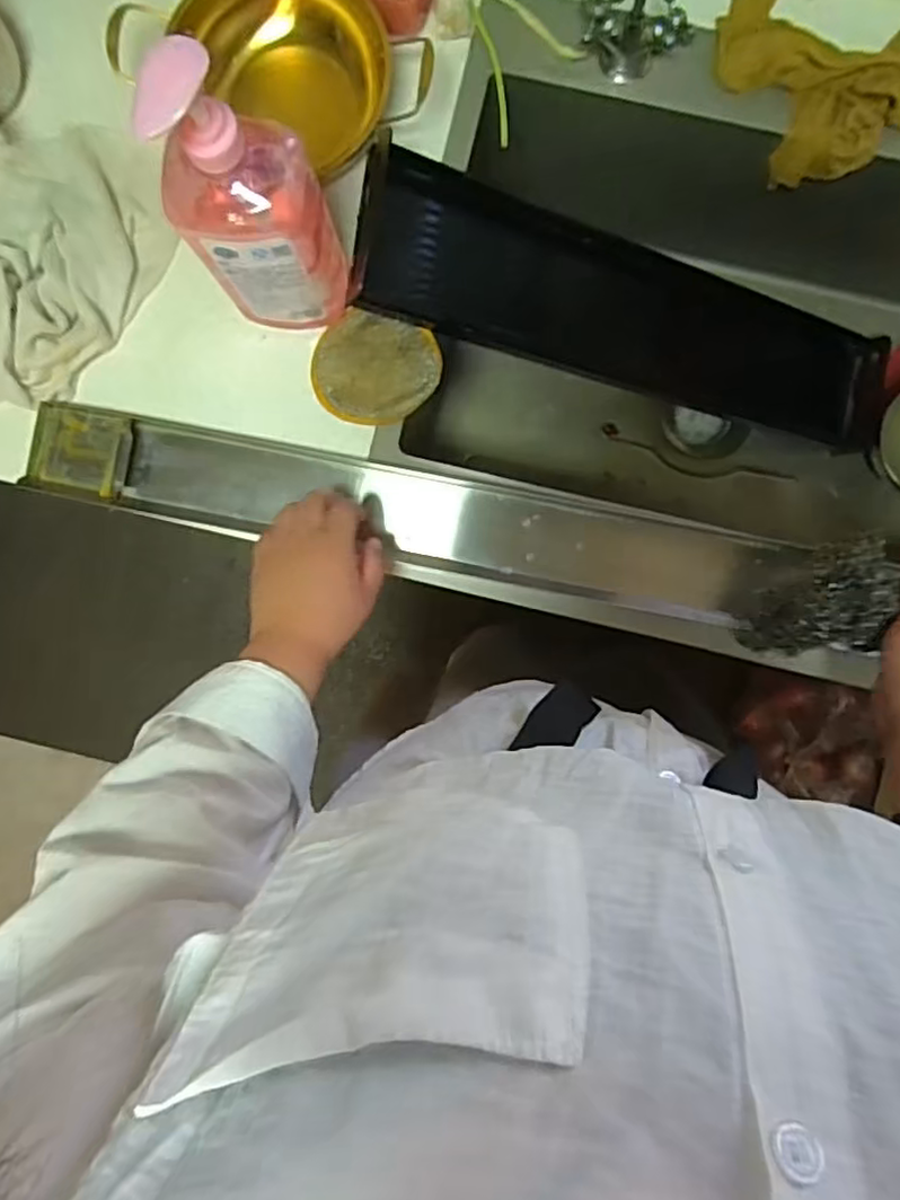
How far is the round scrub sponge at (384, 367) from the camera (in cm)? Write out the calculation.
Edge pixels: (309, 367), (442, 367)
Real size ≈ 11.7 cm
Size in the image = 442 − 309 = 133 px
Focal length ≈ 710 px
Depth = focal length × real size ÷ size in the image = 710 × 11.7 ÷ 133 = 62.5 cm
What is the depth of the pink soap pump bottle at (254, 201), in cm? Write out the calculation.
Edge pixels: (140, 64), (339, 313)
Real size ≈ 22.1 cm
Size in the image = √((339 − 140)² + (313 − 64)²) = 319 px
Depth = focal length × real size ÷ size in the image = 710 × 22.1 ÷ 319 = 49.2 cm
